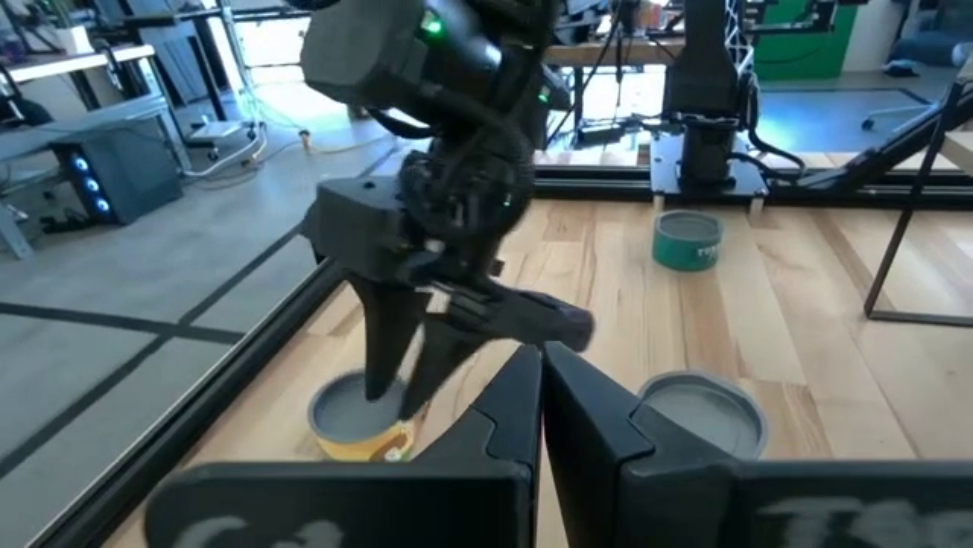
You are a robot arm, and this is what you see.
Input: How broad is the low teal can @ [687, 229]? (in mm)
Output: The real-world width of the low teal can @ [687, 229] is close to 59 mm.
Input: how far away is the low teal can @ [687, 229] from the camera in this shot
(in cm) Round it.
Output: From where the picture was taken, the low teal can @ [687, 229] is about 48 cm away.
